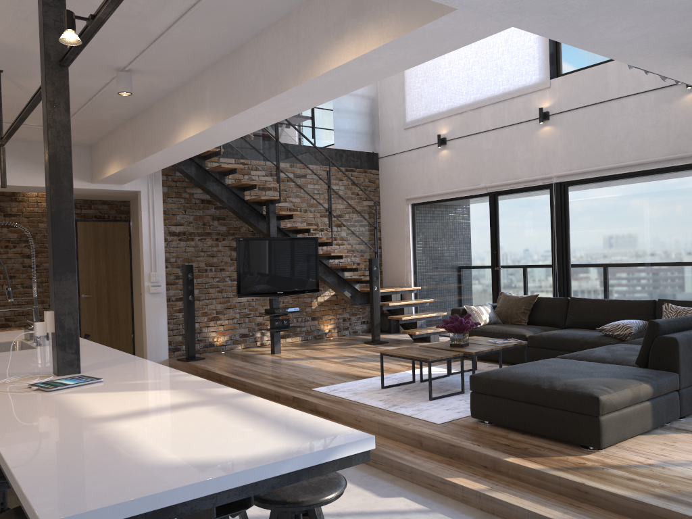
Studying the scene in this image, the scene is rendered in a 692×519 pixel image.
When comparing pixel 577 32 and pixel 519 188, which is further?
pixel 519 188

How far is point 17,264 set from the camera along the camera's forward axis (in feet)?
27.2

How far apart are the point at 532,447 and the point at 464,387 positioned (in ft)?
5.67

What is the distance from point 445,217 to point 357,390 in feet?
13.6

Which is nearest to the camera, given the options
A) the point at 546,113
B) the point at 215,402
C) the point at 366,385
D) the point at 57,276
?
the point at 215,402

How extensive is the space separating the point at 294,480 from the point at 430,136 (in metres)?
7.99

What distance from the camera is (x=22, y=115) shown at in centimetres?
357

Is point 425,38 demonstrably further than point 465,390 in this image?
No

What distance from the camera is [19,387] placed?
2.48 m

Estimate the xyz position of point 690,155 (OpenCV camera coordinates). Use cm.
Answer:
(345, -114, 601)

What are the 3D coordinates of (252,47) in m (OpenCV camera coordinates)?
(-0.61, -1.45, 3.93)

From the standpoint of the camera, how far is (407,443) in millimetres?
4134

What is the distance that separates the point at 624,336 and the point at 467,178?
3.52 m

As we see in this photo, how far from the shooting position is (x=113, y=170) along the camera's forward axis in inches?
257

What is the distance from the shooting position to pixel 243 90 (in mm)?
4053

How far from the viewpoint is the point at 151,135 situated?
5515 millimetres

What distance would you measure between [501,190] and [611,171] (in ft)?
5.19

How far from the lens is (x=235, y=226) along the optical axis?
329 inches

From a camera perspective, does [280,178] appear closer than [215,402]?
No

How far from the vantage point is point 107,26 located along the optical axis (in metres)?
3.67

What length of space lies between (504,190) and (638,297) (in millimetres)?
2218

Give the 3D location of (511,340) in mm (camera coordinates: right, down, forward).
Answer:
(1582, 689, 5714)

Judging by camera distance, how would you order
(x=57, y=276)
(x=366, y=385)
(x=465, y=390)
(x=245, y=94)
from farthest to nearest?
(x=366, y=385), (x=465, y=390), (x=245, y=94), (x=57, y=276)
